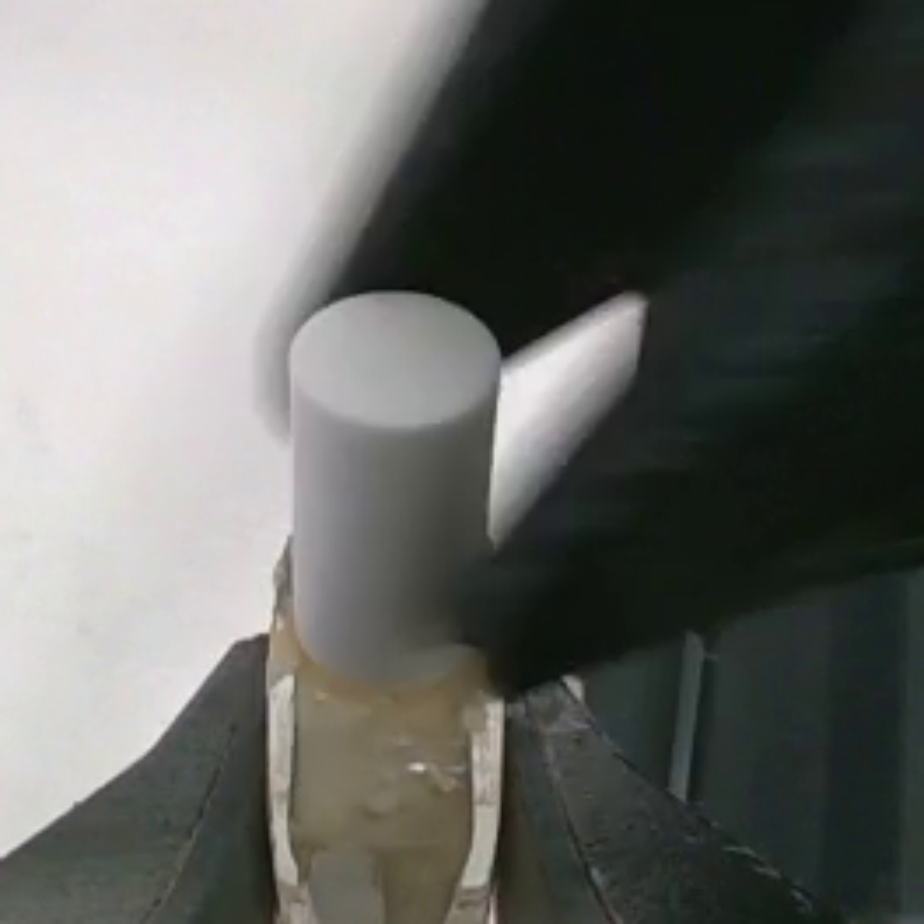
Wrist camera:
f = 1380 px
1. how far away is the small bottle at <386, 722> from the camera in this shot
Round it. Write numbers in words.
eleven centimetres
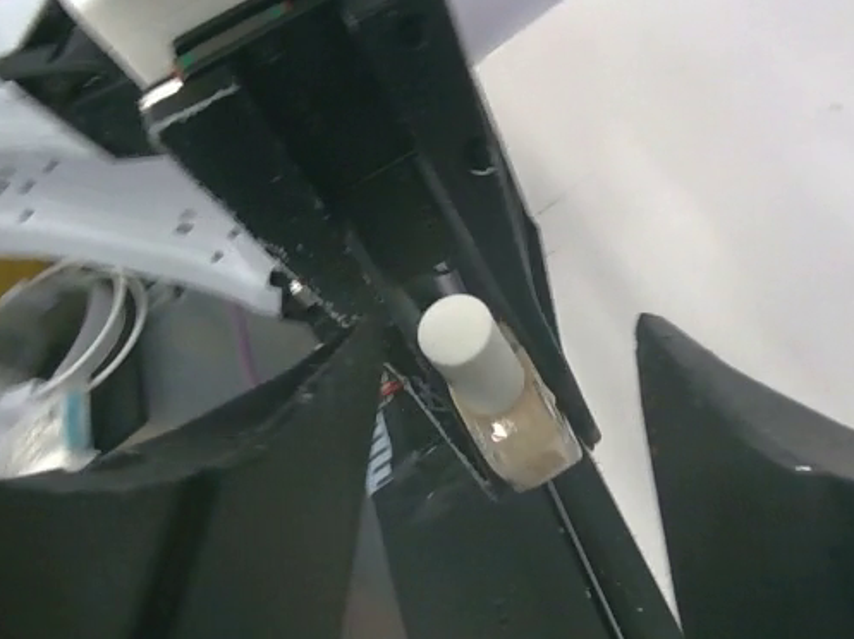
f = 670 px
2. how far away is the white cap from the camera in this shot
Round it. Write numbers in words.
thirteen centimetres
